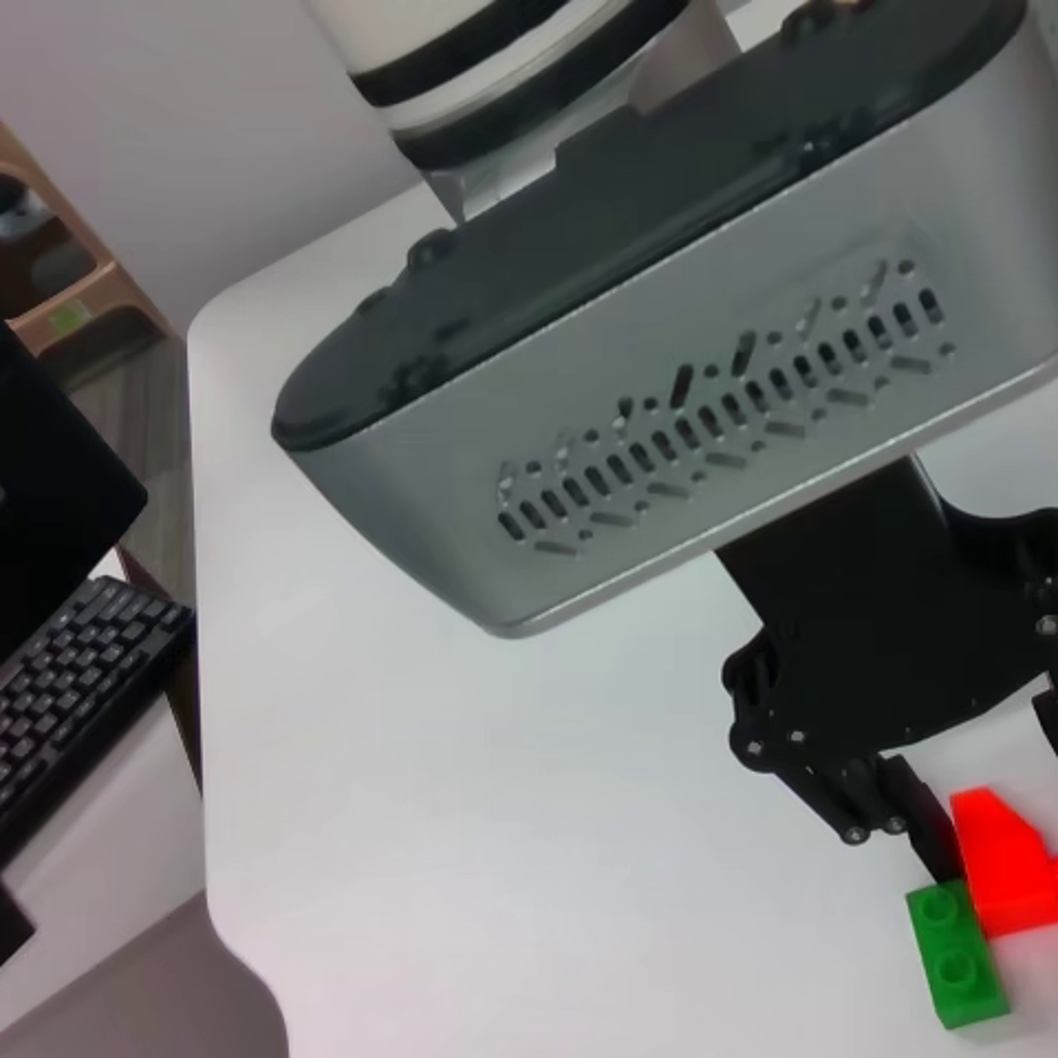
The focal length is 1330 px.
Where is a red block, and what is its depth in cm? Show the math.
Position in the image: (1012, 858)
Opposite edges: (965, 868), (1051, 849)
Size in the image = sqrt((1051 - 965)**2 + (868 - 849)**2) = 88 px
Actual size ~ 2.0 cm
Depth = focal length * actual size / size in the image = 1330 * 2.0 / 88 = 30.2 cm
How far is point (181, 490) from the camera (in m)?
1.935
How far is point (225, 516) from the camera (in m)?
0.560
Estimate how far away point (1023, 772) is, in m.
0.344
